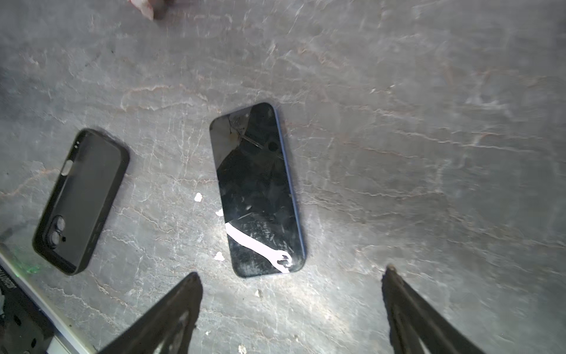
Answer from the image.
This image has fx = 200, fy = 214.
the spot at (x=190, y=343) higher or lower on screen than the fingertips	lower
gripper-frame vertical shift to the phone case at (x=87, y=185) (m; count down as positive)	0.033
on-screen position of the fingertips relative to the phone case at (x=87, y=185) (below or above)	below
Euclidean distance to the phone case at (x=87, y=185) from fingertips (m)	0.276
